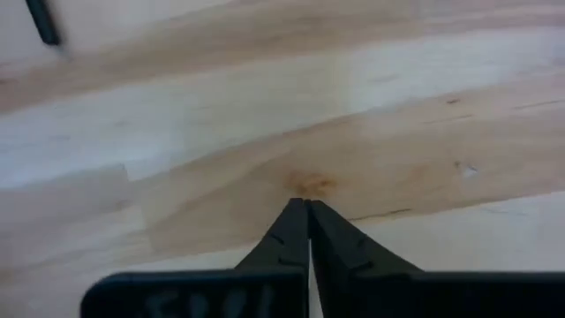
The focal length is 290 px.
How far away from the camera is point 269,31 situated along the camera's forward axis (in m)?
0.09

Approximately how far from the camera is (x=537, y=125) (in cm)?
8.9

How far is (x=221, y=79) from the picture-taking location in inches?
3.63

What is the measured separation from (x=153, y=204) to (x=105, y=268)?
37mm

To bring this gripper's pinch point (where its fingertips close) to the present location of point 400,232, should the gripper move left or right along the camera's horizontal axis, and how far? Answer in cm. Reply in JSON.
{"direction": "right", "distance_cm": 3.1}

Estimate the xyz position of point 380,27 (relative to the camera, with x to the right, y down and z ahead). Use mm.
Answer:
(29, -41, 86)

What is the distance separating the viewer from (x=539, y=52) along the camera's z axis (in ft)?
0.28

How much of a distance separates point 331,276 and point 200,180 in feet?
0.18

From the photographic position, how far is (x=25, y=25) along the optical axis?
0.09 meters

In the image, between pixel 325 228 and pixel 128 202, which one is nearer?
pixel 325 228

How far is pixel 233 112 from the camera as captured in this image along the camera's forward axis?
94mm

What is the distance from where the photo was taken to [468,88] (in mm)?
88

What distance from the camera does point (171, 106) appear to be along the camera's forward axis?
9.5 cm

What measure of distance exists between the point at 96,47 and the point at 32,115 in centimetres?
3.6

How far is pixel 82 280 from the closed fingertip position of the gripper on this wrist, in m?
0.10

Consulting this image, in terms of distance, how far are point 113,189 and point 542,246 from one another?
15.5cm

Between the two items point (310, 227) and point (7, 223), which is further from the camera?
point (7, 223)

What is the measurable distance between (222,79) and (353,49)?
4.2 cm

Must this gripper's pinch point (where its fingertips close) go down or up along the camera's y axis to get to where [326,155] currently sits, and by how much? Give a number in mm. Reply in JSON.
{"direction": "up", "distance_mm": 21}

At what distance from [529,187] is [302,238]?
0.08 metres

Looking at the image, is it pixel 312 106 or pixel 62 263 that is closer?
pixel 312 106

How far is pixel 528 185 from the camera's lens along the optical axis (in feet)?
0.31

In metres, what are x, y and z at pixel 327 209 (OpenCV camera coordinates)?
(0.014, 0.016, 0.094)

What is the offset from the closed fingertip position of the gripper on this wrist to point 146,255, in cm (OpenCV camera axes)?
(-6.5, 1.8, 0.2)

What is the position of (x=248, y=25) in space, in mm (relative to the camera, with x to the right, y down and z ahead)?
(-11, -42, 88)
